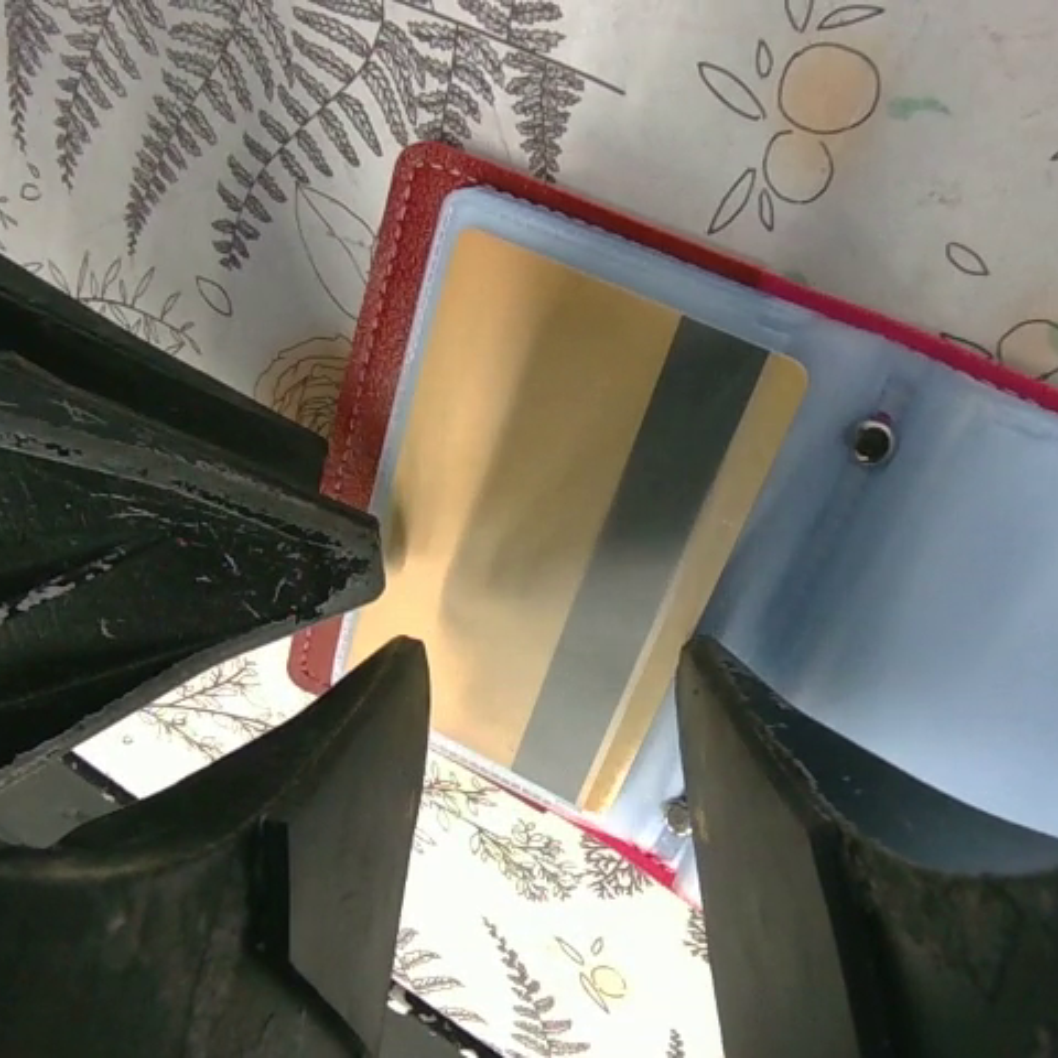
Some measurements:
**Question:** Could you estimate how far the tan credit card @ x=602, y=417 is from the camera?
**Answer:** Around 14.0 cm.

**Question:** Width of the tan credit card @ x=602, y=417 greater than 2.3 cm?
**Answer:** Yes.

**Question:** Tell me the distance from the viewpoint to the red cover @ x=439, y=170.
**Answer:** Around 14.7 cm.

